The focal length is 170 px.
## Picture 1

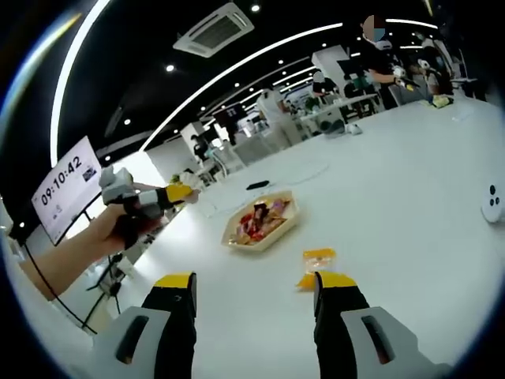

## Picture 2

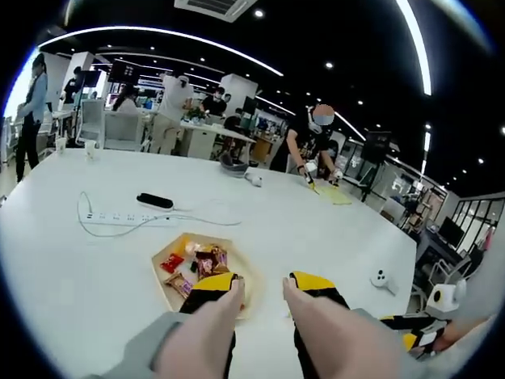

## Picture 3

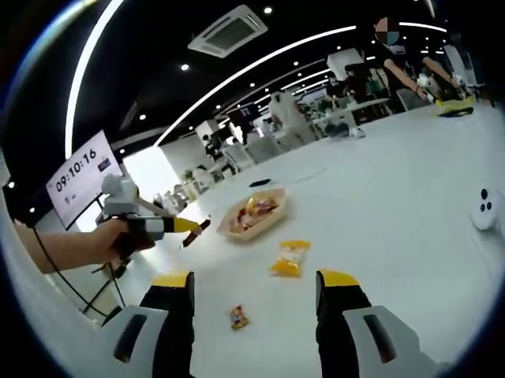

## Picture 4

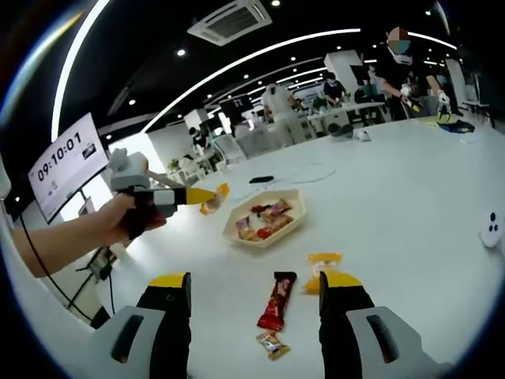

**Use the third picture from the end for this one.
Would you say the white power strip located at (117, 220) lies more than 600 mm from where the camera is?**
no

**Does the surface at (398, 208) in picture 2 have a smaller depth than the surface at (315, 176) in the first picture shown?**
no

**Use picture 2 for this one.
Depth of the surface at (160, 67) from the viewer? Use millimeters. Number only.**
4013

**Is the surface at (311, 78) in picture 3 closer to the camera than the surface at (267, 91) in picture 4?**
no

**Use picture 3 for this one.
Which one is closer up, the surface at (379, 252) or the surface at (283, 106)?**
surface at (379, 252)

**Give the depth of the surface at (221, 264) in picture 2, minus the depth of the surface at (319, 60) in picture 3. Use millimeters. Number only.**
-3764

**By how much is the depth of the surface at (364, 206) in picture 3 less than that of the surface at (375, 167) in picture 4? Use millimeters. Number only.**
139

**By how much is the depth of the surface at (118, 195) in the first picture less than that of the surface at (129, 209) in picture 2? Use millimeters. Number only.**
156

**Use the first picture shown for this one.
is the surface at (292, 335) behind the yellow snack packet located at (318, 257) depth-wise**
no

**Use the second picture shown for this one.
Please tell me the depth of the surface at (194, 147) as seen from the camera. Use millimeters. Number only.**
2590

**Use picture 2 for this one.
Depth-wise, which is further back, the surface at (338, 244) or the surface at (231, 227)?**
surface at (338, 244)

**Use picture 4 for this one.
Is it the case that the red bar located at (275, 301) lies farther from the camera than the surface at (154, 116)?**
no

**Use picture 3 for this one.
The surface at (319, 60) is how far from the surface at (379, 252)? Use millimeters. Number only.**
6501

